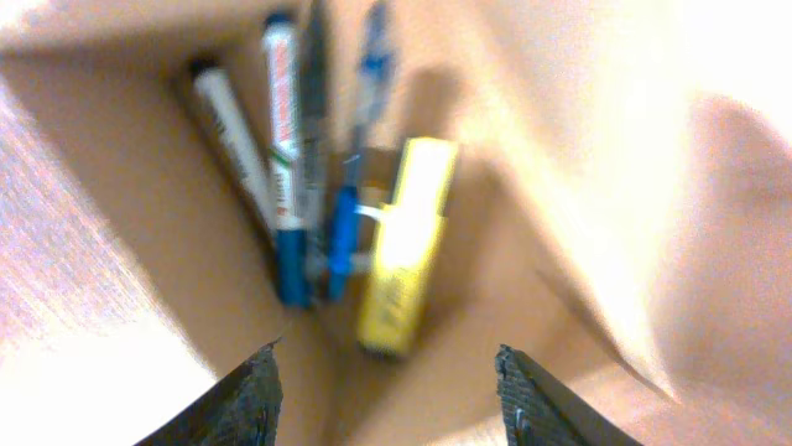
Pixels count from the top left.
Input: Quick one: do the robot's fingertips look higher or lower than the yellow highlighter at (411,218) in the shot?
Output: lower
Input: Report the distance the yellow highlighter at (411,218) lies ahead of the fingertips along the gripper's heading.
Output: 11.1 cm
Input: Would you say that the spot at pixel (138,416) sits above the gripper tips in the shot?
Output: no
